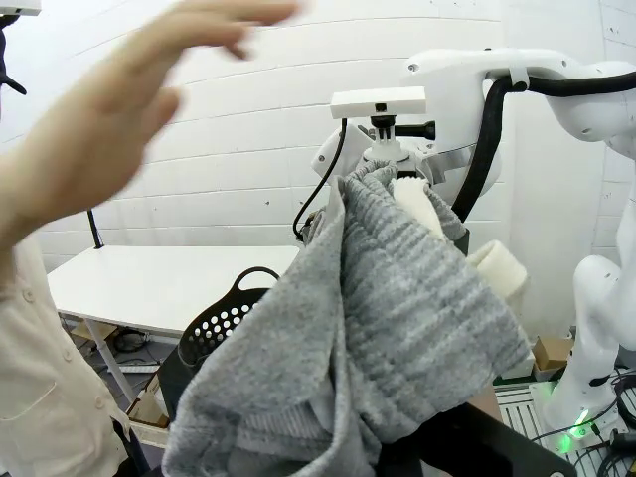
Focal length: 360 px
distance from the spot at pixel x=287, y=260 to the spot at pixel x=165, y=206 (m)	1.0
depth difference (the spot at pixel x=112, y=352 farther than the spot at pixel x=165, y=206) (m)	0.3
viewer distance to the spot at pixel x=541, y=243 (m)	1.6
